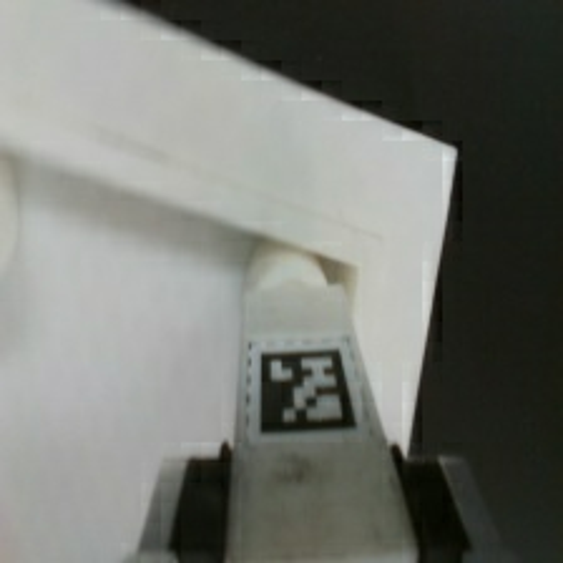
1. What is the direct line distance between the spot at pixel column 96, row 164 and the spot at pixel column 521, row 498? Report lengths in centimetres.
~19cm
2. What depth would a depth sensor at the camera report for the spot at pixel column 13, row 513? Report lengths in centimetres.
~16cm
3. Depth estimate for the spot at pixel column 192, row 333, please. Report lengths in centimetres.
~16cm
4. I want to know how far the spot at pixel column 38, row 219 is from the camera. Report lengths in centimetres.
~14cm
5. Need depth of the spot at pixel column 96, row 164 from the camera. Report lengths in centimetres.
~12cm
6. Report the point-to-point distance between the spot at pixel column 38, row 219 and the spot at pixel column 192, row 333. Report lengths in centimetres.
~6cm
